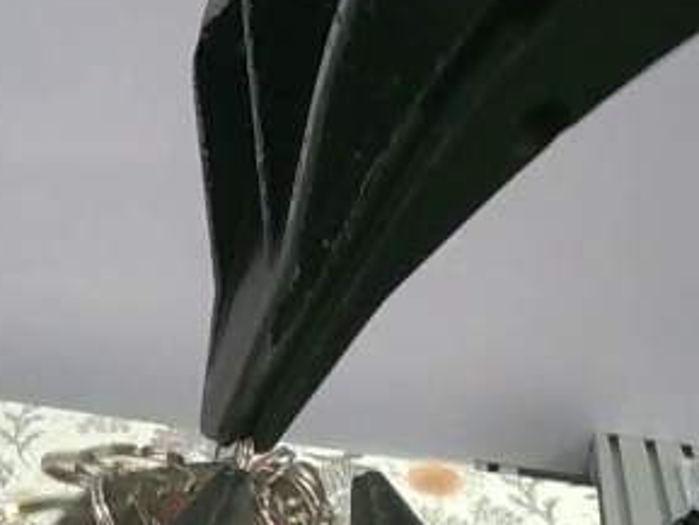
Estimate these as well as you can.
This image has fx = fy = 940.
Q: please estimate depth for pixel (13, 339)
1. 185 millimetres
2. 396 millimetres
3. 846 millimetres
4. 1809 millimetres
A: 3. 846 millimetres
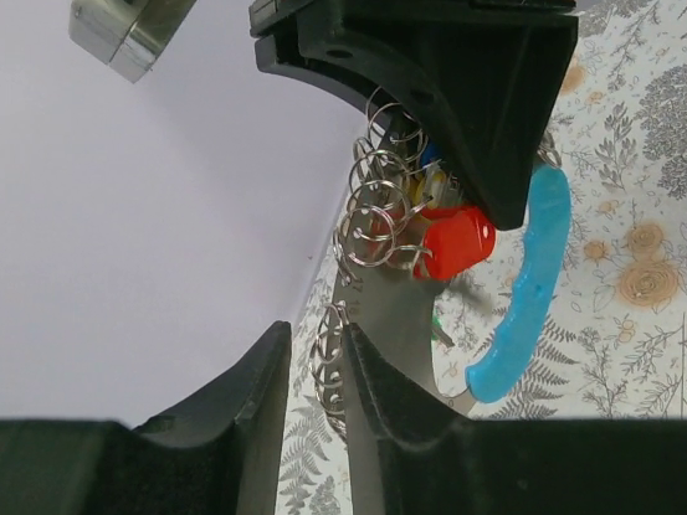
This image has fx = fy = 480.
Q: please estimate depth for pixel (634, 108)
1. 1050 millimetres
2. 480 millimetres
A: 2. 480 millimetres
